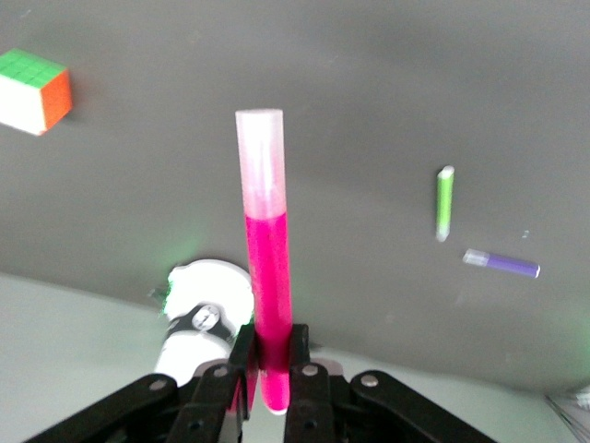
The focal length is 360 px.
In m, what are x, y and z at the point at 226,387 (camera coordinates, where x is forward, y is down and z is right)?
(0.110, 0.050, -0.022)

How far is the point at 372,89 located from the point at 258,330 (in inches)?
13.88

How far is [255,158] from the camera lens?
0.124 m

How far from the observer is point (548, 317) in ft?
2.330

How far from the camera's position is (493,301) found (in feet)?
2.256

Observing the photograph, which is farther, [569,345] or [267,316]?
[569,345]

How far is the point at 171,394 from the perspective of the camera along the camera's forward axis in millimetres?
109

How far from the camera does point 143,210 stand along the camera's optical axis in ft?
1.995

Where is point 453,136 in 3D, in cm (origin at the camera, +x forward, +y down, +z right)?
(45.0, -11.3, 19.7)

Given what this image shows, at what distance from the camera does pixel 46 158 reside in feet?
1.790

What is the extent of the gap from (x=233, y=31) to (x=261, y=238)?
33.9 cm

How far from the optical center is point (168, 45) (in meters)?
0.407

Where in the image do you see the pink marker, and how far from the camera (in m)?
(265,269), 0.139 m

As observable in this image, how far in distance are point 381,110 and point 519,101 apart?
157 millimetres

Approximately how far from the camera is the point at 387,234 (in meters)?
0.588

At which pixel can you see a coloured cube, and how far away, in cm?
[33, 91], 40.1 cm

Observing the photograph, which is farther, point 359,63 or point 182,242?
point 182,242

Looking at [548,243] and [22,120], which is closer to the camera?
[22,120]

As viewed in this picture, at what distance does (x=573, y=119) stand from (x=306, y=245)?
1.341 feet
